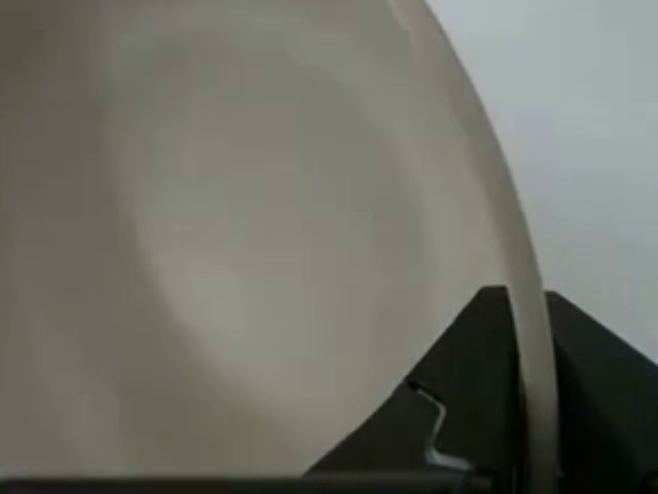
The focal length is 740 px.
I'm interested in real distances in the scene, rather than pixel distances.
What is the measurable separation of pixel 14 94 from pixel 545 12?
139 millimetres

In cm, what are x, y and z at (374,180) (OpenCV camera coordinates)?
(0.9, -1.3, 14.0)

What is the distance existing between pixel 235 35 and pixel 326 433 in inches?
3.21

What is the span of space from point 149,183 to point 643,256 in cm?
13.3

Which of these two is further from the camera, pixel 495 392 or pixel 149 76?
pixel 149 76

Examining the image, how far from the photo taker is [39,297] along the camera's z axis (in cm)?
17.7

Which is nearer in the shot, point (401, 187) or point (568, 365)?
point (568, 365)

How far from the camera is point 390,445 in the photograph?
0.063m

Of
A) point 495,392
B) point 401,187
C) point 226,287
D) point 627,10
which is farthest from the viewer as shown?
point 627,10

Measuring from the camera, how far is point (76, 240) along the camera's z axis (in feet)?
0.573

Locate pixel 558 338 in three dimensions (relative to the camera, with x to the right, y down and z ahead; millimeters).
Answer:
(27, 11, 84)

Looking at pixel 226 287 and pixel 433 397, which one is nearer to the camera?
pixel 433 397

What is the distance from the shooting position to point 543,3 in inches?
8.08

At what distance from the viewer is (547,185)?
210 millimetres

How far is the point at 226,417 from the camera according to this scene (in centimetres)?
16.6

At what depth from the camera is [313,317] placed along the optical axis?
154 mm

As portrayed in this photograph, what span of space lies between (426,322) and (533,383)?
5.9cm

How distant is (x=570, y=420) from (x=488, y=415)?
1.5cm

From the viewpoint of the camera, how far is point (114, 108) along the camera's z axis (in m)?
0.164

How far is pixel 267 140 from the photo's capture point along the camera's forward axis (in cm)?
15.0

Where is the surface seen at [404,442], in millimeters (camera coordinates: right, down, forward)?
(7, 17, 64)

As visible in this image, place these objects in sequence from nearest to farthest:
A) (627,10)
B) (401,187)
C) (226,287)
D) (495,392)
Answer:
(495,392), (401,187), (226,287), (627,10)
